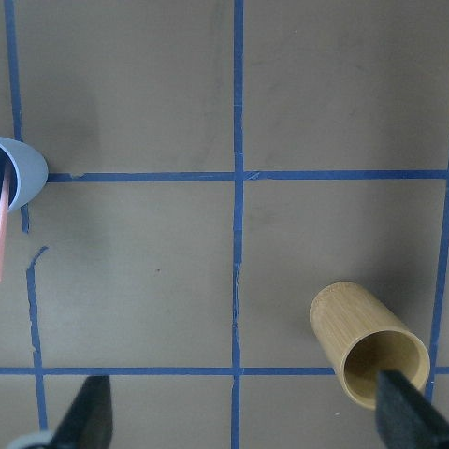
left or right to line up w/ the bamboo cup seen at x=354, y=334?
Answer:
right
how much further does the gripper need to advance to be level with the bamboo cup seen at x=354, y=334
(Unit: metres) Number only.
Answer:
0.231
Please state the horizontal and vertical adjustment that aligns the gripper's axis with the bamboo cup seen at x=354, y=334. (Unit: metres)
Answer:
right by 0.121 and down by 0.068
